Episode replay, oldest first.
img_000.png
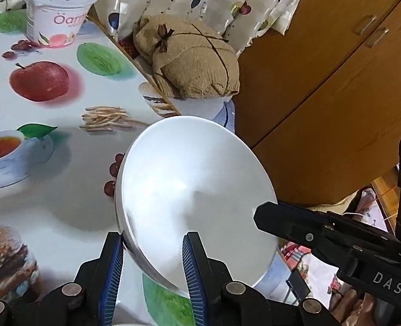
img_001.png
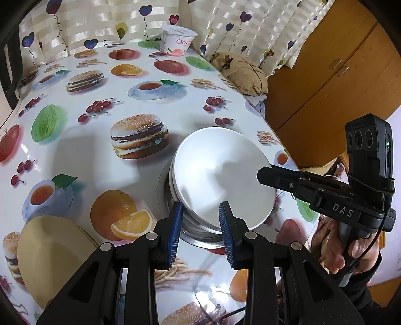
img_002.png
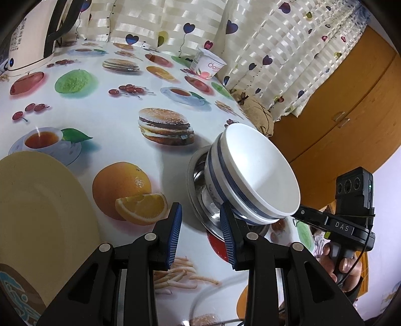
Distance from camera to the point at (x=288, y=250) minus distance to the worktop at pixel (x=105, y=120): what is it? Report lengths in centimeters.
-10.8
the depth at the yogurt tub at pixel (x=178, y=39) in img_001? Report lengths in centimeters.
32.6
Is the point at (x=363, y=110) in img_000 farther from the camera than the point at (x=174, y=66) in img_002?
yes
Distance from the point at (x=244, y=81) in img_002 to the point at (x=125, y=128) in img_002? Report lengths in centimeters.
75.9
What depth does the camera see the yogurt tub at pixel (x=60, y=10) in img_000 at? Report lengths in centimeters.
26.9
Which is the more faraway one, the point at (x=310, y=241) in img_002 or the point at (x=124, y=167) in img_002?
point at (x=310, y=241) in img_002
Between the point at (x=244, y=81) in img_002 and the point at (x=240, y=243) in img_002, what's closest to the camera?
point at (x=240, y=243) in img_002
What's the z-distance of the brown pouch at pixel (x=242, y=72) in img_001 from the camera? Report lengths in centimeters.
56.6
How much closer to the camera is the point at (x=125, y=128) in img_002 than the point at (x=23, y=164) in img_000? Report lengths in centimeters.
3.0
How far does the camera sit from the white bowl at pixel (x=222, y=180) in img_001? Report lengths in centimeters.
18.1
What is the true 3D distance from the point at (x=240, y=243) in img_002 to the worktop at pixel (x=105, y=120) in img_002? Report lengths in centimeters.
20.7
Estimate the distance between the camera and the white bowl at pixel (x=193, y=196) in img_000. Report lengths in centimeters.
18.5
